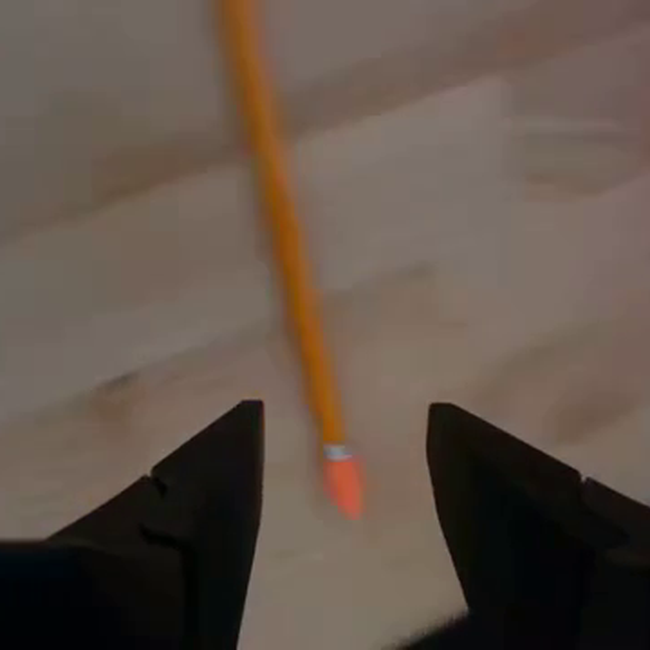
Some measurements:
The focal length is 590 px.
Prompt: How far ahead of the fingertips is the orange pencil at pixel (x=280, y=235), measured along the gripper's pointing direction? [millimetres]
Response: 71

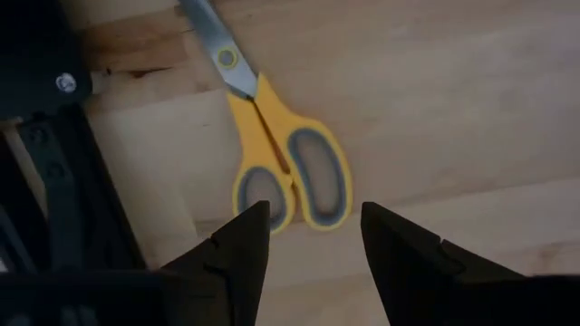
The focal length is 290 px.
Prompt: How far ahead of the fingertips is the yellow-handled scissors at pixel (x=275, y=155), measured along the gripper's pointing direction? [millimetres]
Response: 68

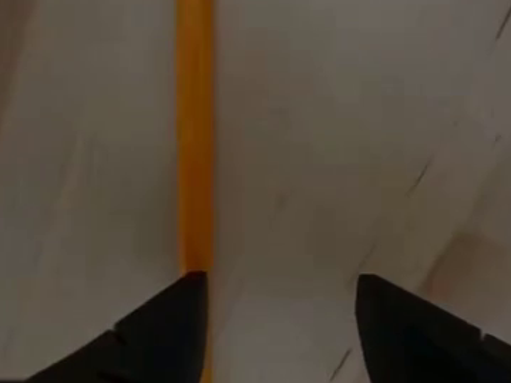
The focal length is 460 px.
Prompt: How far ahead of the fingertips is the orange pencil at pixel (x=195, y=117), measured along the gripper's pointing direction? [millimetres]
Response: 6

